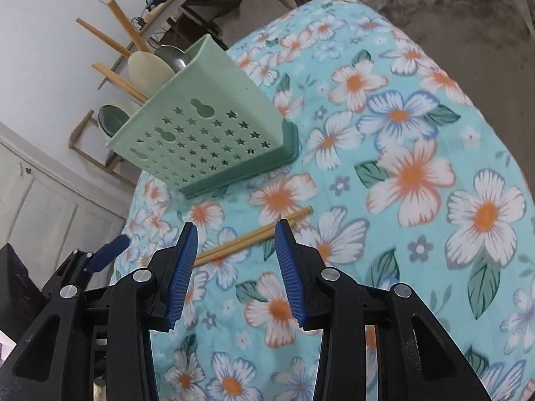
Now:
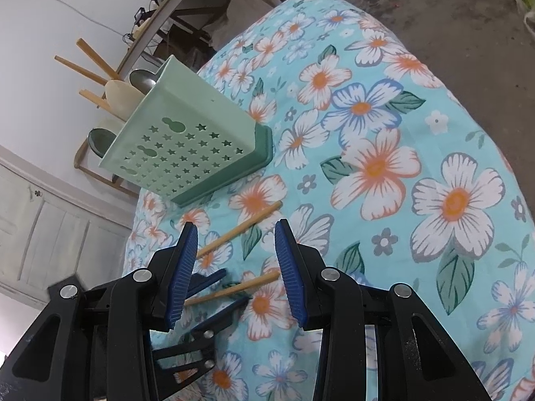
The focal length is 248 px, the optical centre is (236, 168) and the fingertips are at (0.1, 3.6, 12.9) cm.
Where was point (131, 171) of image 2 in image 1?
[141, 155]
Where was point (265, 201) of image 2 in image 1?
[292, 199]
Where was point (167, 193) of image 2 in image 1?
[175, 182]
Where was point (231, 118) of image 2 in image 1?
[263, 109]
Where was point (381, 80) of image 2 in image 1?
[418, 91]
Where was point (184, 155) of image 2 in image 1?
[206, 143]
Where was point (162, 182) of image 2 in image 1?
[173, 170]
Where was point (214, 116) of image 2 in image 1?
[247, 105]
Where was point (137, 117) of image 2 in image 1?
[162, 95]
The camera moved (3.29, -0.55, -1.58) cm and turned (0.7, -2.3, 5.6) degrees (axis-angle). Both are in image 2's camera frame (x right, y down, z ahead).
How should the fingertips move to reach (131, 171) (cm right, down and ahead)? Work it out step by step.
Match in image 1: (141, 155)
Lens distortion: too large to triangulate
Depth ≈ 29.6 cm
Right of the camera ≈ -13.5 cm
Down from the camera ≈ 0.3 cm
From the fingertips = (right, down, depth) - fingertips = (-13.5, 0.3, 29.6) - (0.1, 3.6, 12.9) = (-13.6, -3.3, 16.7) cm
Between the fingers? no
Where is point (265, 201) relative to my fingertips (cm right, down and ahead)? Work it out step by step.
Match in image 1: (292, 199)
Lens distortion: small
Without the rotation = (292, 199) rotated by (-0.7, 2.3, -5.6) degrees = (306, 196)
Parallax in x = 306 - 265 = 41 px
Pixels from centre = 306 - 236 = 70 px
Depth = (focal length × move right - pixels from centre × move ahead) / parallax = (248 × 3.29 - 70 × (-1.58)) / 41 = (815.92 - (-110.6)) / 41 = 926.52 / 41 = 22.6 cm
Right of the camera = (x - centre x) × depth / focal length = (265 - 236) × 22.6 / 248 = 2.6 cm
Down from the camera = (y - centre y) × depth / focal length = (201 - 168) × 22.6 / 248 = 3.0 cm
From the fingertips = (right, down, depth) - fingertips = (2.6, 3.0, 22.6) - (0.1, 3.6, 12.9) = (2.5, -0.6, 9.7) cm
Between the fingers? no
